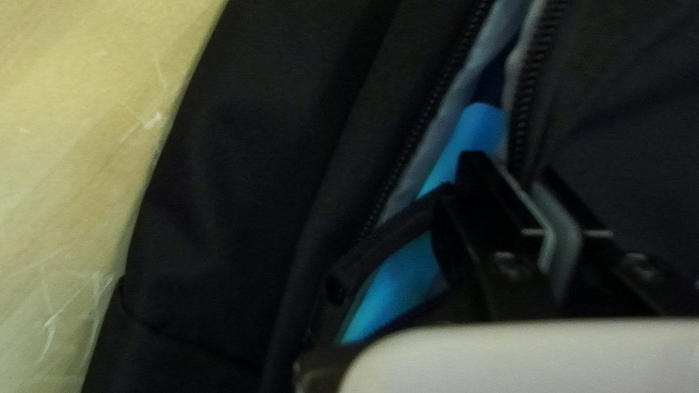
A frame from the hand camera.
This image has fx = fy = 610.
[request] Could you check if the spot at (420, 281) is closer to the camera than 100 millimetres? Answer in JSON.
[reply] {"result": false}
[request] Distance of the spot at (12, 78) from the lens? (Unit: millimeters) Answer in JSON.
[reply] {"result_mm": 159}
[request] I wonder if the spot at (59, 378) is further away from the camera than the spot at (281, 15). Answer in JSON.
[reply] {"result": true}
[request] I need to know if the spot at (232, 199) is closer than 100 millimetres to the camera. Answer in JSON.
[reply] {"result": false}
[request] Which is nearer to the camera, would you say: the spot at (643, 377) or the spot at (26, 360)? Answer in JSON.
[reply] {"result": "spot at (643, 377)"}
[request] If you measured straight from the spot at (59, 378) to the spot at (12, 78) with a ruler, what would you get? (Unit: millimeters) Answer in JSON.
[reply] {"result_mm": 122}
